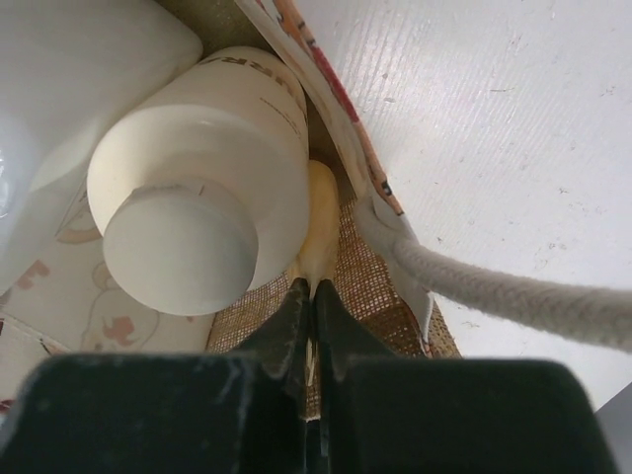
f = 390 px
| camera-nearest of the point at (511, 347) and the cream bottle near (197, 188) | the cream bottle near (197, 188) |
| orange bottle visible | nope |
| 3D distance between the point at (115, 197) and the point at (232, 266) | 4.1 cm |
